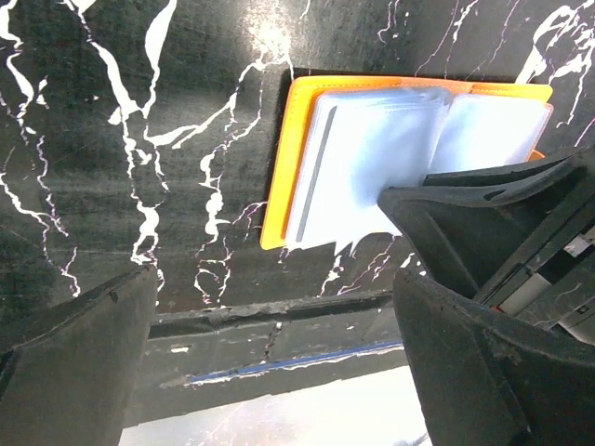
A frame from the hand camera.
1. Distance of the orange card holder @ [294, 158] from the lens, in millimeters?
203
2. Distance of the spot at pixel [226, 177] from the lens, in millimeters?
199
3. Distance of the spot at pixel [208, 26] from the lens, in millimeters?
149
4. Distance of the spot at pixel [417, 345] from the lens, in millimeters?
124
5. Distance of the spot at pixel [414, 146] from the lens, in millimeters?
214
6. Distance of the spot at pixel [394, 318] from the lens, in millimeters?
381
